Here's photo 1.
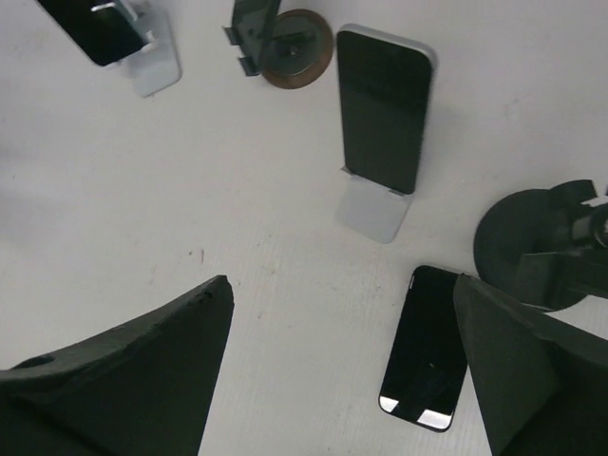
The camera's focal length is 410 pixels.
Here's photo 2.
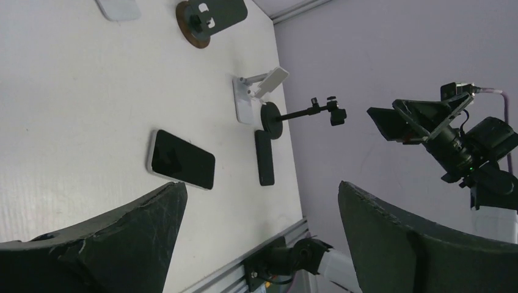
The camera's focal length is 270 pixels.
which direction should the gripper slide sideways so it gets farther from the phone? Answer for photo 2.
right
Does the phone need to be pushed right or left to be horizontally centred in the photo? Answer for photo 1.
left
